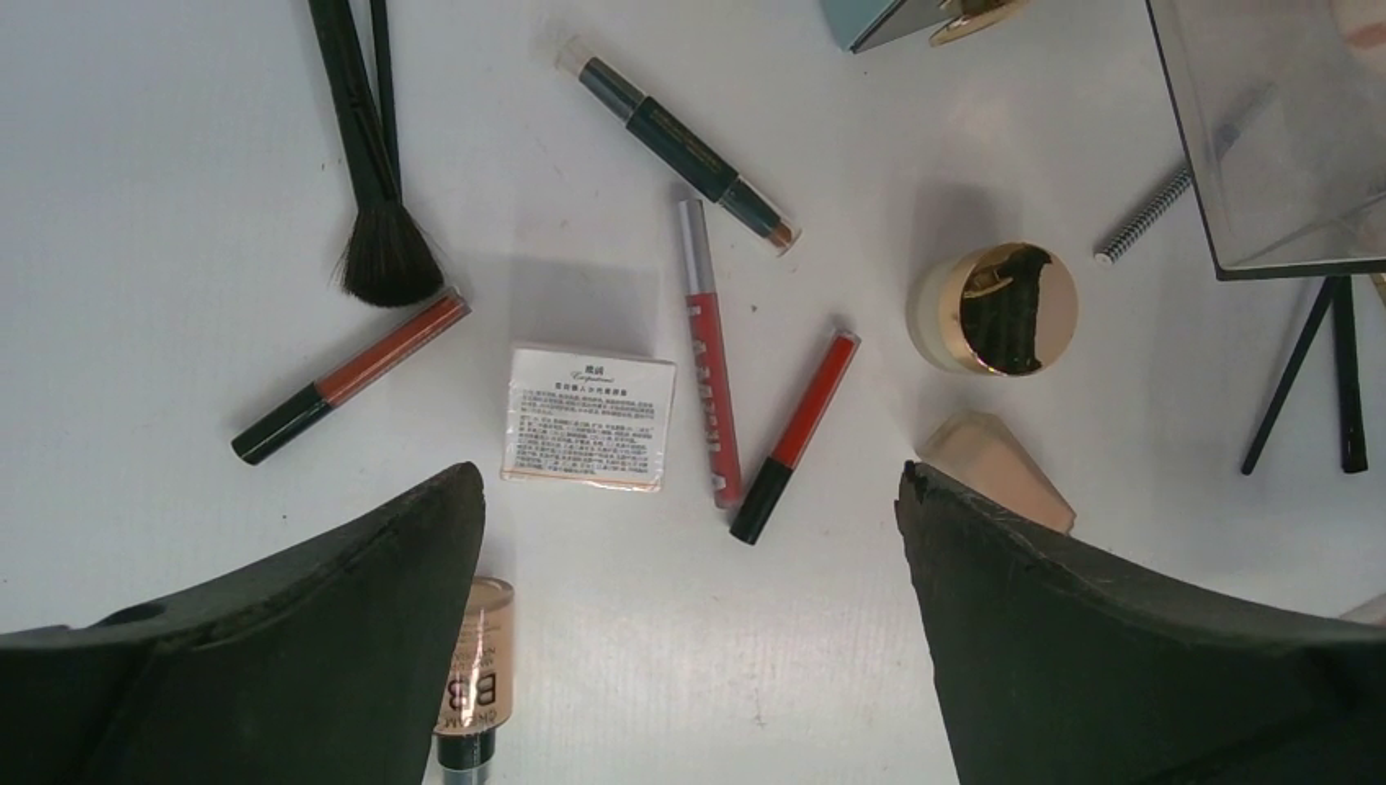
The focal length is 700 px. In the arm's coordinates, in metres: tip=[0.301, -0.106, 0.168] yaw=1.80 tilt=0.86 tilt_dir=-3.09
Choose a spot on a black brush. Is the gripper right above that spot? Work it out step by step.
Black brush: pixel (391, 273)
Going straight down, the gripper lands at: (637, 434)
Gap right in the image ≈ -0.089 m
Gap up in the image ≈ 0.061 m
Image right, in the arm's axes = (cos(yaw), sin(yaw)) = (cos(1.80), sin(1.80)) = (-0.227, 0.974)
Image up, in the arm's axes = (-sin(yaw), cos(yaw)) = (-0.974, -0.227)
Move = gap right · image right + gap up · image up = -0.089 · (-0.227, 0.974) + 0.061 · (-0.974, -0.227) = (-0.039, -0.101) m
Goal = tip + move = (0.301, -0.106) + (-0.039, -0.101) = (0.262, -0.207) m
Length of the move = √((-0.039)² + (-0.101)²) = 0.108 m
Lined up (within 0.02 m)? 0.108 ≥ 0.02, so no
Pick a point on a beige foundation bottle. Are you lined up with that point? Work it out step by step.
Beige foundation bottle: pixel (478, 694)
Going straight down, the gripper lands at: (637, 434)
Gap right in the image ≈ -0.060 m
Gap up in the image ≈ -0.101 m
Image right, in the arm's axes = (cos(yaw), sin(yaw)) = (cos(1.80), sin(1.80)) = (-0.227, 0.974)
Image up, in the arm's axes = (-sin(yaw), cos(yaw)) = (-0.974, -0.227)
Move = gap right · image right + gap up · image up = -0.060 · (-0.227, 0.974) + (-0.101) · (-0.974, -0.227) = (0.112, -0.036) m
Goal = tip + move = (0.301, -0.106) + (0.112, -0.036) = (0.413, -0.142) m
Length of the move = √(0.112² + (-0.036)²) = 0.118 m
Lined up (within 0.02 m)? 0.118 ≥ 0.02, so no
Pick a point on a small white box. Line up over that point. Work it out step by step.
Small white box: pixel (589, 408)
Going straight down, the gripper lands at: (637, 434)
Gap right in the image ≈ -0.016 m
Gap up in the image ≈ 0.010 m
Image right, in the arm's axes = (cos(yaw), sin(yaw)) = (cos(1.80), sin(1.80)) = (-0.227, 0.974)
Image up, in the arm's axes = (-sin(yaw), cos(yaw)) = (-0.974, -0.227)
Move = gap right · image right + gap up · image up = -0.016 · (-0.227, 0.974) + 0.010 · (-0.974, -0.227) = (-0.006, -0.018) m
Goal = tip + move = (0.301, -0.106) + (-0.006, -0.018) = (0.295, -0.124) m
Length of the move = √((-0.006)² + (-0.018)²) = 0.019 m
Already lined up (within 0.02 m)? 0.019 < 0.02, so yes
